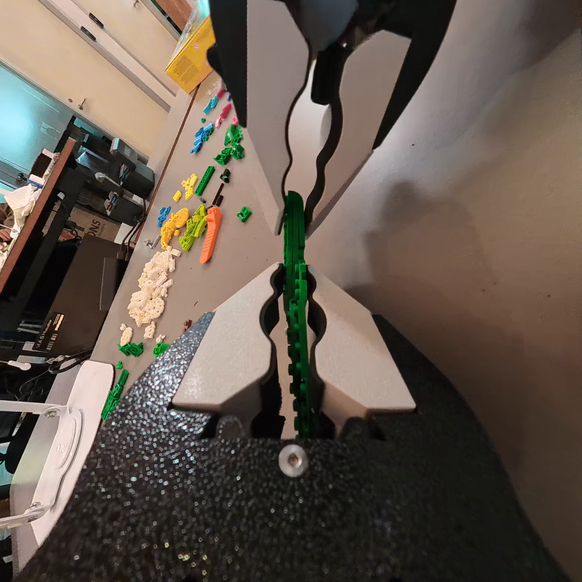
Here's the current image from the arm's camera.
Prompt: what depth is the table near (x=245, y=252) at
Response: 24.9 centimeters

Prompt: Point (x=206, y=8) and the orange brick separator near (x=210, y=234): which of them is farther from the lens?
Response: point (x=206, y=8)

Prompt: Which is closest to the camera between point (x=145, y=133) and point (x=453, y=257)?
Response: point (x=453, y=257)

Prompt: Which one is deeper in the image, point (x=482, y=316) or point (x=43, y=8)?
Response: point (x=43, y=8)

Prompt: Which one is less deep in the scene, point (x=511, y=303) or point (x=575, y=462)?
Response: point (x=575, y=462)

